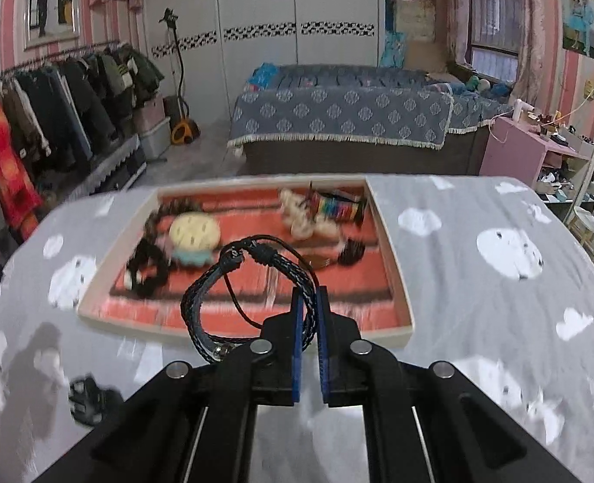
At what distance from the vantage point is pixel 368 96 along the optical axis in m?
1.294

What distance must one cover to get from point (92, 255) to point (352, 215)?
0.389m

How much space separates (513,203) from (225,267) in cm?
46.6

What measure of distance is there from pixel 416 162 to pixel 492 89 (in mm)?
1586

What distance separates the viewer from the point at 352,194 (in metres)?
0.382

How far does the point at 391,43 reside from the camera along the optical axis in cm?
257.0

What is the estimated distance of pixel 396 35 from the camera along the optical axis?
249.7 cm

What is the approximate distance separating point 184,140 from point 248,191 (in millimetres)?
2966

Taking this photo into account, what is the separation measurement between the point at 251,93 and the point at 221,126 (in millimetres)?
2155

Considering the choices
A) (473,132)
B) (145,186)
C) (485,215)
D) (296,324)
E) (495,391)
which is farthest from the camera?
(145,186)

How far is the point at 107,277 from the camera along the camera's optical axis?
273 mm

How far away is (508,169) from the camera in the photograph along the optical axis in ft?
4.284

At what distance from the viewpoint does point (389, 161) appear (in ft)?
5.158

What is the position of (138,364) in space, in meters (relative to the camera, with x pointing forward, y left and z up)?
(0.209, 0.155, -0.122)

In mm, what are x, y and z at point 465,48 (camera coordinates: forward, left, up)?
(2125, -2048, 2323)

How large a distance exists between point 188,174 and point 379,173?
1621 mm

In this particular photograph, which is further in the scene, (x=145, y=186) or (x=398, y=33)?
(x=398, y=33)

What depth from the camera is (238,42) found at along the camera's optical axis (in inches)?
101.41

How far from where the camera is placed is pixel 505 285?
0.234 m

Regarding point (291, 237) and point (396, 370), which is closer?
point (396, 370)

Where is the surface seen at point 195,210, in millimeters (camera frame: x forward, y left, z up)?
(375, 151, 45)

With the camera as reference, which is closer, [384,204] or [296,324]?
[296,324]

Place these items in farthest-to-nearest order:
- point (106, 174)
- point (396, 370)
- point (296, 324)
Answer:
point (106, 174) → point (296, 324) → point (396, 370)
